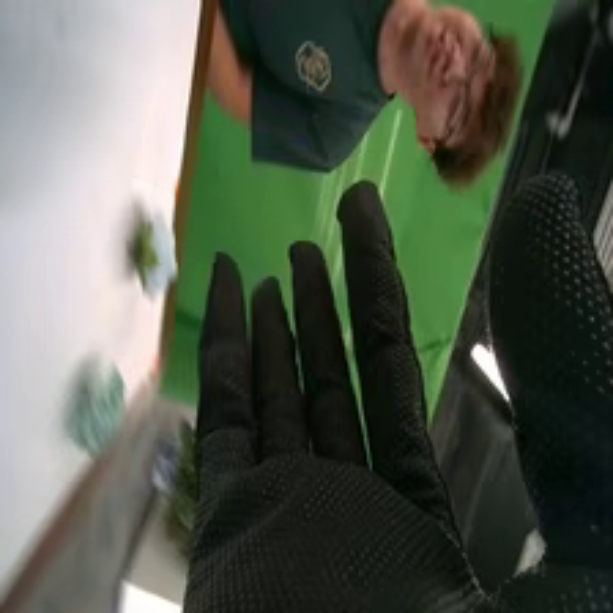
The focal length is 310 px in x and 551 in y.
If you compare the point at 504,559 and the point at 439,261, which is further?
the point at 504,559

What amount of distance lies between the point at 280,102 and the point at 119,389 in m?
0.584

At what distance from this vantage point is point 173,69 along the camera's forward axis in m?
0.307

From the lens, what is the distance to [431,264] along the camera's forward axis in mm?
1426

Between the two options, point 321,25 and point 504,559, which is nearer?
point 321,25

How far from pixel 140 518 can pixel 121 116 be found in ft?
9.617

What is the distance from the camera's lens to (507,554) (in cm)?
206.8

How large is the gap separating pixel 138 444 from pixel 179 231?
2.490 metres

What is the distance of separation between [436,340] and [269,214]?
850 mm

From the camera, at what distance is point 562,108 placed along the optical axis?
81.24 inches

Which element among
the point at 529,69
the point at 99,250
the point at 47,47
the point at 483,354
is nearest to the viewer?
the point at 47,47

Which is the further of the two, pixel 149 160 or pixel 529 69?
pixel 529 69

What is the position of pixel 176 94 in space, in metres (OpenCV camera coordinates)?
(-0.140, -0.125, 0.324)

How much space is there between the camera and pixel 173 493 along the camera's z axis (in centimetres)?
272.5

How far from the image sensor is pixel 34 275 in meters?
0.184

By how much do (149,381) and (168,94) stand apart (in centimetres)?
20.9

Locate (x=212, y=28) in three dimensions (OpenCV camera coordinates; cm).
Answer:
(-12.3, -19.7, 39.0)

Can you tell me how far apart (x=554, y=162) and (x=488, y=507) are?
1497mm

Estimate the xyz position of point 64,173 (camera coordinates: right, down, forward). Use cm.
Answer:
(-15.4, -4.6, 19.2)

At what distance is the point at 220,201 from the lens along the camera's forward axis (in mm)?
1351

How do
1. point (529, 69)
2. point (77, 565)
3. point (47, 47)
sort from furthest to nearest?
point (77, 565)
point (529, 69)
point (47, 47)

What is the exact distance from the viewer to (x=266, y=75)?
2.416ft

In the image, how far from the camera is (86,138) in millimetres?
205
